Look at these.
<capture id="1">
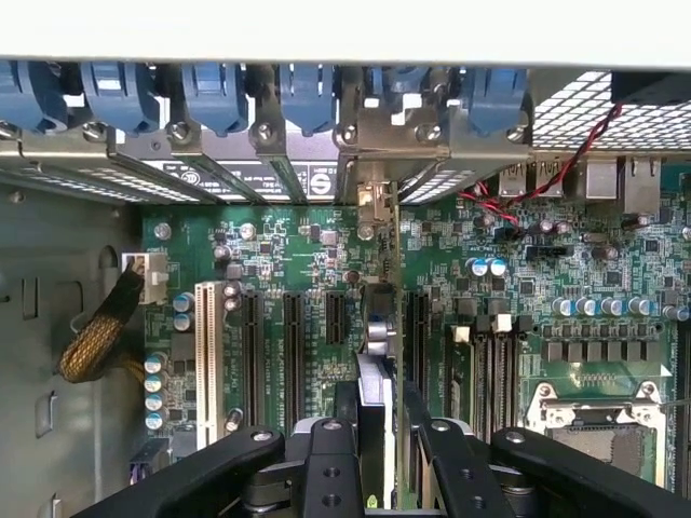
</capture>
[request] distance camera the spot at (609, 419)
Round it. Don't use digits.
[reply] twenty-two centimetres
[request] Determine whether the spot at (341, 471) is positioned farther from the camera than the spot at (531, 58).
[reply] yep
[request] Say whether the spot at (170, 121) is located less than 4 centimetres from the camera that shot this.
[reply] nope
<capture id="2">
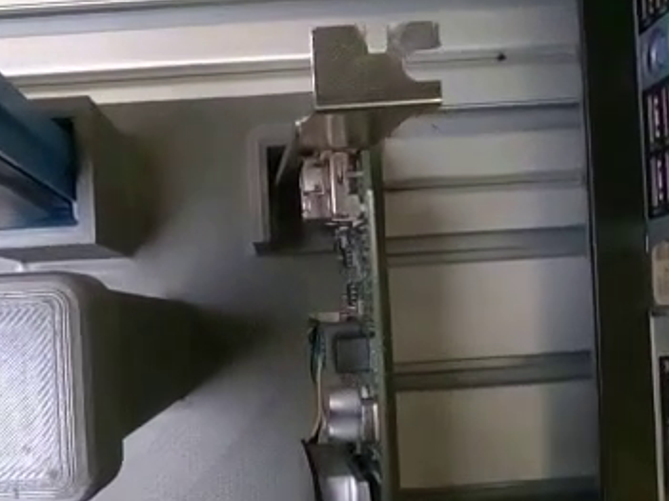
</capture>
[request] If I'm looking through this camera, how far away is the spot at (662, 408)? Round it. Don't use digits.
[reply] twenty-two centimetres
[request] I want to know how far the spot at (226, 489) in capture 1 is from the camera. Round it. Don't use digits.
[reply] nine centimetres
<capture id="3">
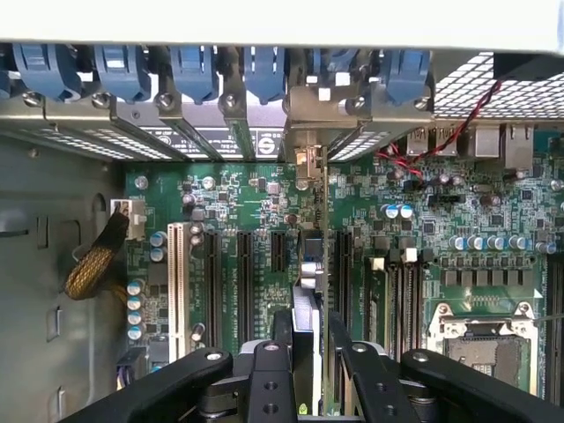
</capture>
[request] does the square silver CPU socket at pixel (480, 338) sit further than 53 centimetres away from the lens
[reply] nope
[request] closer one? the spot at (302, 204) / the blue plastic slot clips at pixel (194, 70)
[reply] the blue plastic slot clips at pixel (194, 70)
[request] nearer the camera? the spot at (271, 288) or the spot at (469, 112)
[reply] the spot at (469, 112)
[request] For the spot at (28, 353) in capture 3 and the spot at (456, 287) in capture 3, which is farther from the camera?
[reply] the spot at (456, 287) in capture 3
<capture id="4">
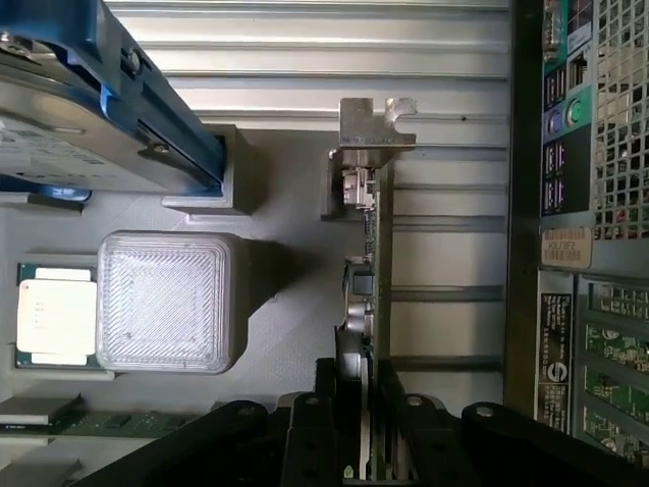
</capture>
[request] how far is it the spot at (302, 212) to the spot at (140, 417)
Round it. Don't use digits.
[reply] fourteen centimetres
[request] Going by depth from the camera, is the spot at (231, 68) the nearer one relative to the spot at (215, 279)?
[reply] nope
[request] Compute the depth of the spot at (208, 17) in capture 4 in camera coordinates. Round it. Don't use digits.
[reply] twenty-three centimetres
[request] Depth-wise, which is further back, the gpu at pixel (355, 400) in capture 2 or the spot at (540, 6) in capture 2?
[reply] the spot at (540, 6) in capture 2
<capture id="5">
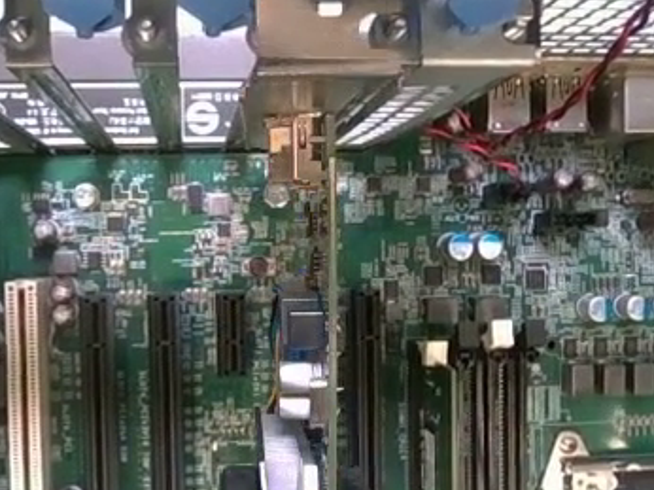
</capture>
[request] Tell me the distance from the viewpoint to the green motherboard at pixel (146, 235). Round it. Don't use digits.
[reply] twenty-two centimetres
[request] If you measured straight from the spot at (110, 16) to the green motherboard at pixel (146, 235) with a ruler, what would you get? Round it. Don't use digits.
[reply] twelve centimetres
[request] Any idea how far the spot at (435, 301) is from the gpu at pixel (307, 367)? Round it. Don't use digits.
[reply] ten centimetres
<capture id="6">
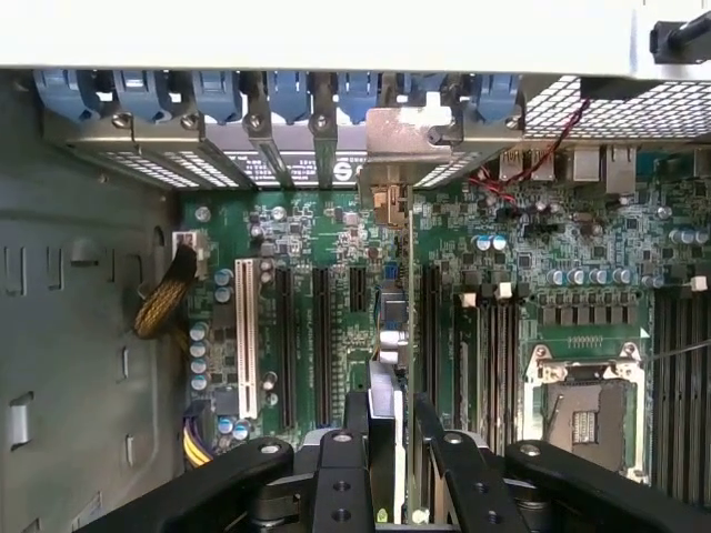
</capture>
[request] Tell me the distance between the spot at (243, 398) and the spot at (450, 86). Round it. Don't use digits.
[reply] eighteen centimetres
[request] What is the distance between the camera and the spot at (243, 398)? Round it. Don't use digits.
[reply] twenty-three centimetres
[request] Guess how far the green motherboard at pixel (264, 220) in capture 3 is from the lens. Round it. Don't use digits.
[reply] twenty-two centimetres
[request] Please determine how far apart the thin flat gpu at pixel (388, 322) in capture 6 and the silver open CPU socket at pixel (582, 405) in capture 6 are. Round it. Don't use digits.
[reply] eighteen centimetres
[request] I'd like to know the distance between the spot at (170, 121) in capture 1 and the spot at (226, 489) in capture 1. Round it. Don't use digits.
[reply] eight centimetres
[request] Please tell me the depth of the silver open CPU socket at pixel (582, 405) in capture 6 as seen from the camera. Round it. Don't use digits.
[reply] twenty-six centimetres
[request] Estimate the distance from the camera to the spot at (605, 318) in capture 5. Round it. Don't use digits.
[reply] twenty-four centimetres
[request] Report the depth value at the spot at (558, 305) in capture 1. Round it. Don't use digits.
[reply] twenty-one centimetres
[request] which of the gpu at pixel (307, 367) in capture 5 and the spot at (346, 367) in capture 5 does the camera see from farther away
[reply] the spot at (346, 367) in capture 5
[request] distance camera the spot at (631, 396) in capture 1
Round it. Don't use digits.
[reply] twenty-two centimetres
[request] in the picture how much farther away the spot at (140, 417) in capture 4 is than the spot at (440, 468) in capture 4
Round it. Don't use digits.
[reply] fourteen centimetres
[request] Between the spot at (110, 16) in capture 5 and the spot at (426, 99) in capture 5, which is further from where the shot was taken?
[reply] the spot at (426, 99) in capture 5
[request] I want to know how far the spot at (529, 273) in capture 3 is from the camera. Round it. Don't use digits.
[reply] twenty-two centimetres
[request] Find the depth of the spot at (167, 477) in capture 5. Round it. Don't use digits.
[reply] twenty-two centimetres
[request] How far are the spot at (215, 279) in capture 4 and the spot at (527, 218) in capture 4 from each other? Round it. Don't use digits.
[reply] eighteen centimetres
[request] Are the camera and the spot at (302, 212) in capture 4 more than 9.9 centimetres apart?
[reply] yep
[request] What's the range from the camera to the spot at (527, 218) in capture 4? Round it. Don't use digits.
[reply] twenty-one centimetres
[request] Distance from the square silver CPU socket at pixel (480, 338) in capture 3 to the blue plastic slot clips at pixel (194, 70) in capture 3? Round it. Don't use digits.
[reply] twenty-four centimetres
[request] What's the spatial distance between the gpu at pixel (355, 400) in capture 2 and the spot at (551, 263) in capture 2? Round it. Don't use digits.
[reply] eleven centimetres
